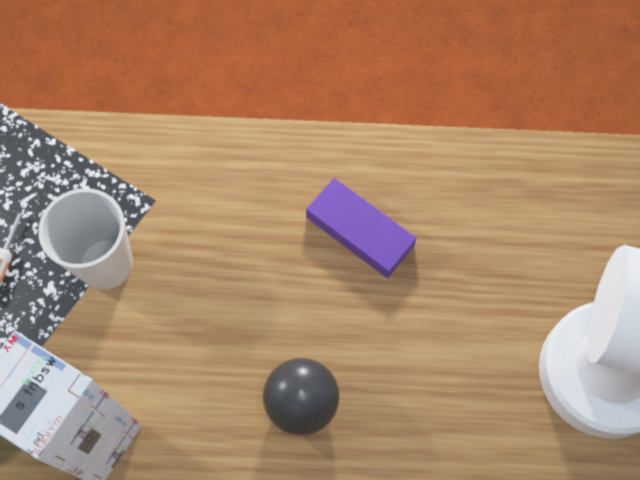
the depth at the ball located at (301,396)? Tell me briefly.

It's roughly 29.2 inches from the lens.

Is the box located at (60,412) less than 10 inches out from the lens? (Y/N)

N

If I'm looking through this camera, how far away is the cup located at (87,237)? Tell me briefly.

Roughly 33.2 inches.

Length of the straight line joining the ball located at (301,396) and the surface at (66,377)? Tell me briefly.

Approximately 8.0 inches.

I want to know how far the block located at (360,227) is from the camera. Tell me briefly.

Roughly 33.2 inches from the viewpoint.

What's the distance between the cup located at (87,237) and the box located at (60,412)? Tell me briefly.

It comes to 10.3 inches.

delta depth the surface at (601,425) vs the surface at (66,377)? Tell me briefly.

5.6 inches farther.

